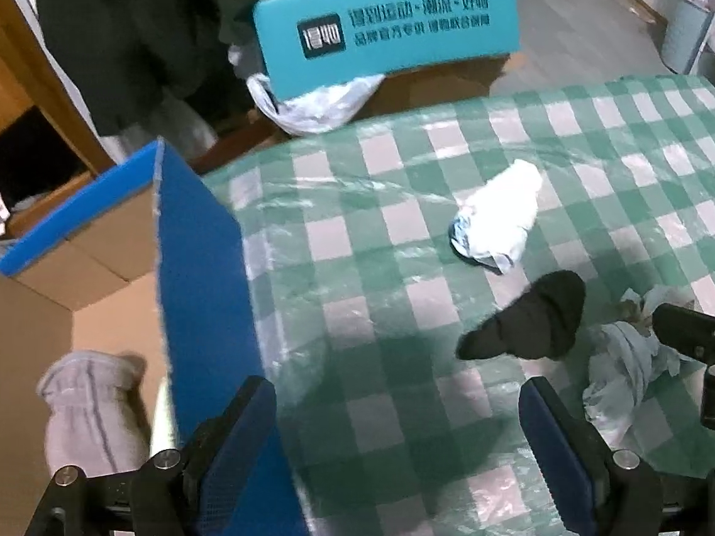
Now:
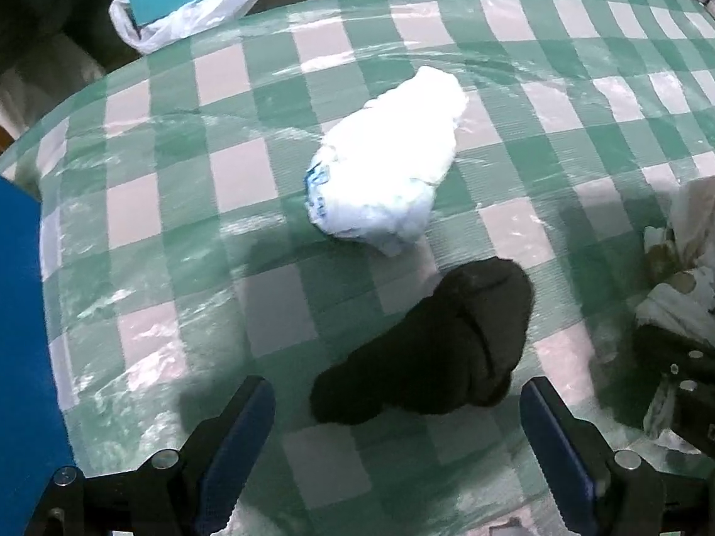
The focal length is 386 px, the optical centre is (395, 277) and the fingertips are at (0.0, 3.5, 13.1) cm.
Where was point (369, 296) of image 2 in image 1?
[488, 295]
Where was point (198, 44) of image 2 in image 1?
[360, 130]
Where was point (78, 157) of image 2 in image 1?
[274, 198]
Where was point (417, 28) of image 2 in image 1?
[506, 129]
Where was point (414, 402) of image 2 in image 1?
[519, 351]
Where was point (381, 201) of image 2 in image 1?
[502, 238]
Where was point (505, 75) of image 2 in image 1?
[563, 160]
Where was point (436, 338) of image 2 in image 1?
[532, 313]
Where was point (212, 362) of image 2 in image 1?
[391, 333]
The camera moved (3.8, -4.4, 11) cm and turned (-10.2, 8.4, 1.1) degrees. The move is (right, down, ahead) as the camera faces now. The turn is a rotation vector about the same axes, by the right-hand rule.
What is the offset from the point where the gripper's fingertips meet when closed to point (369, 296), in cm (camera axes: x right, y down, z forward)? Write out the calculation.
Same point in image 1: (488, 295)
Lens distortion: small
Without the rotation = (488, 295) rotated by (10.2, -8.4, -1.1) degrees = (430, 225)
Parallax in y = 225 - 296 = -71 px
Pixels from centre = 225 - 277 = -52 px
Depth = (focal length * move down - pixels from centre * move ahead) / parallax = (386 * (-4.4) - (-52) * 11) / (-71) = (-1698.4 - (-572)) / (-71) = -1126.4 / (-71) = 15.9 cm
Right of the camera = (x - centre x) * depth / focal length = (369 - 395) * 15.9 / 386 = -1.1 cm
Down from the camera = (y - centre y) * depth / focal length = (296 - 277) * 15.9 / 386 = 0.8 cm
Offset = (right, down, depth) - fingertips = (-1.1, 0.8, 15.9) - (0.0, 3.5, 13.1) = (-1.1, -2.7, 2.8) cm
Between the fingers? no
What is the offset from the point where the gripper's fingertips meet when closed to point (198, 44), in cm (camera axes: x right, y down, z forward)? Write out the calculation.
Same point in image 1: (360, 130)
Lens distortion: too large to triangulate
Depth ≈ 17.6 cm
Right of the camera ≈ -11.7 cm
Down from the camera ≈ -13.8 cm
Offset = (right, down, depth) - fingertips = (-11.7, -13.8, 17.6) - (0.0, 3.5, 13.1) = (-11.7, -17.3, 4.5) cm
Between the fingers? no
